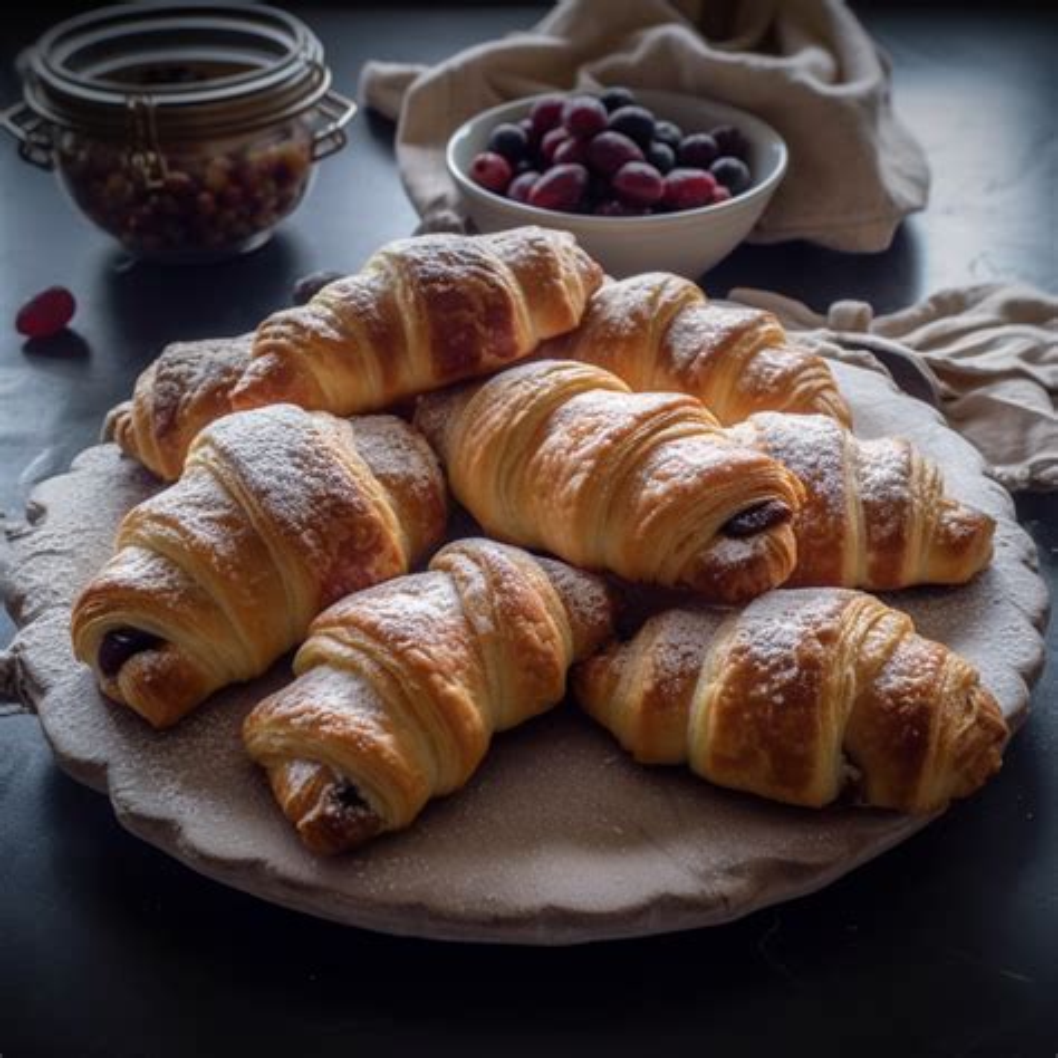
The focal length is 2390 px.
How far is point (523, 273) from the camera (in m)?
0.75
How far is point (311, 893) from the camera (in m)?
0.64
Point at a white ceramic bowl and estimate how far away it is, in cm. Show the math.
Pixel: (635, 233)
Edge pixels: (456, 184), (768, 197)
Size in pixels = sqrt((768 - 456)**2 + (197 - 184)**2) = 312 px
Physical size ~ 11.7 cm
Depth = focal length * physical size / size in pixels = 2390 * 11.7 / 312 = 89.6 cm
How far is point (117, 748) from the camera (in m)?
0.68
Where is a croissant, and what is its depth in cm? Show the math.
Pixel: (802, 701)
Edge pixels: (574, 675), (1007, 733)
Size in pixels = sqrt((1007 - 574)**2 + (733 - 675)**2) = 437 px
Physical size ~ 12.0 cm
Depth = focal length * physical size / size in pixels = 2390 * 12.0 / 437 = 65.6 cm
